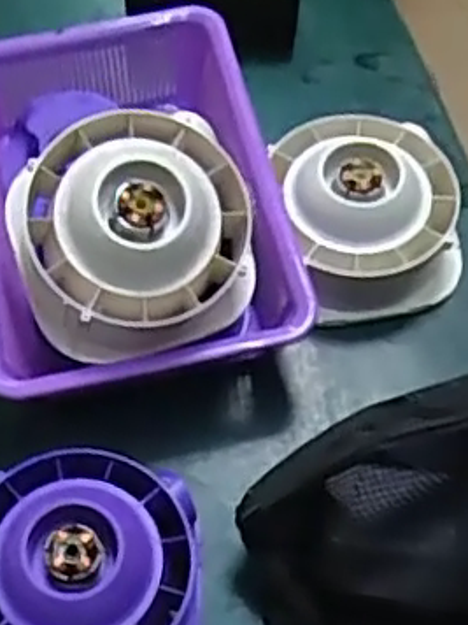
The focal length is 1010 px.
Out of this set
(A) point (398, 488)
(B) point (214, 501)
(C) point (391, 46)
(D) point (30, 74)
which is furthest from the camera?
(C) point (391, 46)

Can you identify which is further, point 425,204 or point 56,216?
point 425,204

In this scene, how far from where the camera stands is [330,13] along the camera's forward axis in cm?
78.9

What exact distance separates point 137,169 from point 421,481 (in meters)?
0.226

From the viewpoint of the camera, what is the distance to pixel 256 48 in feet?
2.478

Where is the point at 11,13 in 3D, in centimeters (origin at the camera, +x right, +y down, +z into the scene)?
(-19.0, -25.5, 86.1)

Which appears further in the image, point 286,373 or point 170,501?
point 286,373

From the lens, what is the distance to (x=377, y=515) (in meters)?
0.540

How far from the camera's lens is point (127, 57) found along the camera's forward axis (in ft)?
2.313

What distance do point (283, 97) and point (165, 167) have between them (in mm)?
233

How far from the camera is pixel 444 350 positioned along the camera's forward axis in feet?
2.185

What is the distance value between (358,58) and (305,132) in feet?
0.438

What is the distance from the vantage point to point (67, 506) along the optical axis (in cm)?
53.1

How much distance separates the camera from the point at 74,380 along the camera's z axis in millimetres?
570

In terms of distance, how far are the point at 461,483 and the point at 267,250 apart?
0.610 feet

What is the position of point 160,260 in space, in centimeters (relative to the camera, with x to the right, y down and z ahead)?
(-4.0, -2.8, 55.2)

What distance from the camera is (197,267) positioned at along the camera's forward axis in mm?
565

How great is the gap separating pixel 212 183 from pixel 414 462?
0.629 feet

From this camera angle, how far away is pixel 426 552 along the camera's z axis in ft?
1.781

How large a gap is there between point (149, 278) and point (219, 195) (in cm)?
6.7

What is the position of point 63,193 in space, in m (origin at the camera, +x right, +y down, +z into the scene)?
(-0.096, -0.067, 0.566)

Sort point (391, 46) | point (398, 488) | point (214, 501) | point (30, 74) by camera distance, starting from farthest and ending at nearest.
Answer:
point (391, 46), point (30, 74), point (214, 501), point (398, 488)

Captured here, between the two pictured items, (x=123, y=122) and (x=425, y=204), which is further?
(x=425, y=204)
